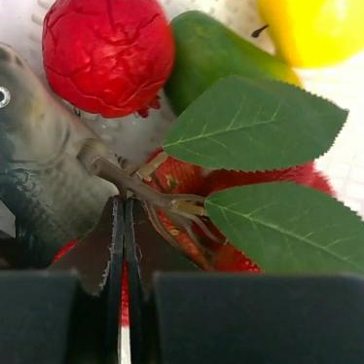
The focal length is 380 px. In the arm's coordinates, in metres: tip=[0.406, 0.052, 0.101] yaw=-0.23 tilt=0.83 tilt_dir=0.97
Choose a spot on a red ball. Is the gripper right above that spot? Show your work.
Red ball: at (103, 41)
Going straight down, the gripper lands at: (92, 188)
Gap right in the image ≈ -0.001 m
Gap up in the image ≈ 0.066 m
Image right, in the arm's axes = (cos(yaw), sin(yaw)) = (cos(-0.23), sin(-0.23)) = (0.974, -0.228)
Image up, in the arm's axes = (-sin(yaw), cos(yaw)) = (0.228, 0.974)
Move = gap right * image right + gap up * image up = -0.001 * (0.974, -0.228) + 0.066 * (0.228, 0.974) = (0.014, 0.065) m
New position = tip + move = (0.406, 0.052) + (0.014, 0.065) = (0.420, 0.117) m
Length of the move = sqrt(0.014^2 + 0.065^2) = 0.066 m
Lined up (within 0.02 m)? 0.066 >= 0.02, so no
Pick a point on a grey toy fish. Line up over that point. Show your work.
Grey toy fish: at (32, 164)
Going straight down, the gripper lands at: (92, 188)
Gap right in the image ≈ -0.029 m
Gap up in the image ≈ 0.013 m
Image right, in the arm's axes = (cos(yaw), sin(yaw)) = (cos(-0.23), sin(-0.23)) = (0.974, -0.228)
Image up, in the arm's axes = (-sin(yaw), cos(yaw)) = (0.228, 0.974)
Move = gap right * image right + gap up * image up = -0.029 * (0.974, -0.228) + 0.013 * (0.228, 0.974) = (-0.025, 0.019) m
New position = tip + move = (0.406, 0.052) + (-0.025, 0.019) = (0.381, 0.071) m
Length of the move = sqrt((-0.025)^2 + 0.019^2) = 0.031 m
Lined up before the move (within 0.02 m)? 0.031 >= 0.02, so no
